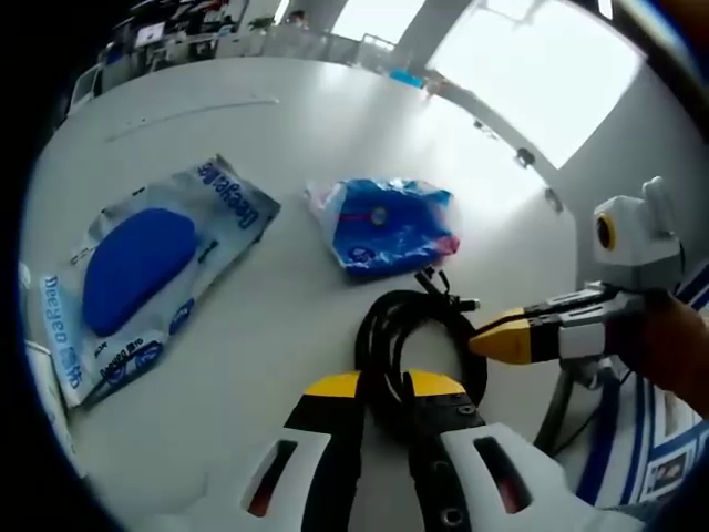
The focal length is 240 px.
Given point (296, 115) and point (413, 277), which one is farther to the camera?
point (296, 115)

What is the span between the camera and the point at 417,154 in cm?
34.9

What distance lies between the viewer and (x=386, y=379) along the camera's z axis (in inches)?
4.80

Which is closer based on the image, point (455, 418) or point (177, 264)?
point (455, 418)

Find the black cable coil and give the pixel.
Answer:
(415, 338)

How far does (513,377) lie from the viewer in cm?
18.2

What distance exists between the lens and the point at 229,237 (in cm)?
13.3

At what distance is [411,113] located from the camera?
1.703 ft

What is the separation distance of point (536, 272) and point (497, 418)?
25.9 cm

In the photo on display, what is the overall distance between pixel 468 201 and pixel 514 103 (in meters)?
2.042

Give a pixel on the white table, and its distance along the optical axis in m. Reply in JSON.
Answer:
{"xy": [277, 310], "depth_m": 0.133}

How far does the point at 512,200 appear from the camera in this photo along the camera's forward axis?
1.514 ft

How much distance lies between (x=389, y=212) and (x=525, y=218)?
0.400m

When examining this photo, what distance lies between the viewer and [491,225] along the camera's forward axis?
32.1 centimetres

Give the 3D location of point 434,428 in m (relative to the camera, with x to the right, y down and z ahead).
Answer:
(0.020, 0.054, 0.066)

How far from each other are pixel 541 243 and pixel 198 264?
54.1 centimetres

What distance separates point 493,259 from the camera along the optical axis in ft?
0.883

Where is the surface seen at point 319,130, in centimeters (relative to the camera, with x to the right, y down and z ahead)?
(-8.1, -19.6, 27.5)

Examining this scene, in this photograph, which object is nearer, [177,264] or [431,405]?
[431,405]
